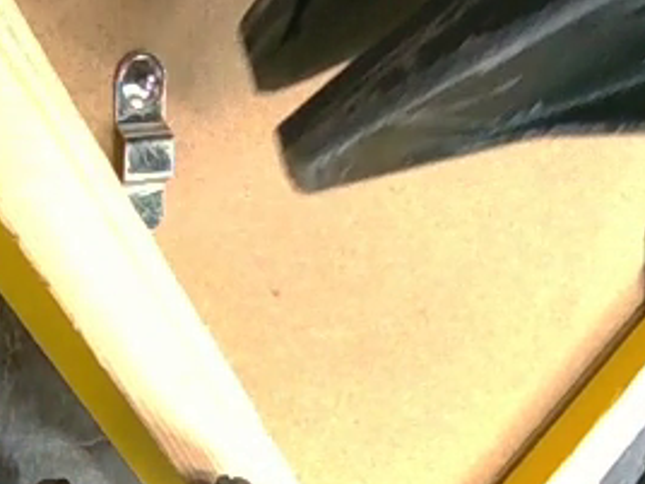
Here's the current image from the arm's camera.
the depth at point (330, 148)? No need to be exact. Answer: 11 centimeters or so.
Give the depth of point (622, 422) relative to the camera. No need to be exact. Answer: Maybe 23 centimeters.
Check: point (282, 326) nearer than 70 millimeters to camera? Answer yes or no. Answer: No.
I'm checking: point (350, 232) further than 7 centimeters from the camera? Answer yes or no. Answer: Yes.
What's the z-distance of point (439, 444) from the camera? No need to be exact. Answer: Point (439, 444) sits about 20 centimeters away.
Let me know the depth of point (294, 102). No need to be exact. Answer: About 15 centimeters.
